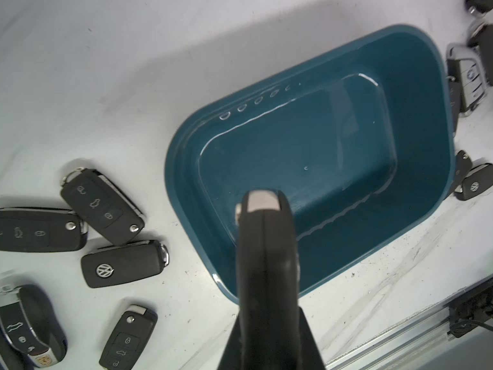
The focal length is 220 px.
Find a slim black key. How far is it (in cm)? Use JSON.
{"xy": [12, 229], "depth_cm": 16.6}
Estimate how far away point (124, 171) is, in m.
0.19
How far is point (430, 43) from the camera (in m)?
0.17
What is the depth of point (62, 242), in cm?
17.8
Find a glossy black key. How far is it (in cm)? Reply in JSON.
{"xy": [130, 335], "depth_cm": 20.9}
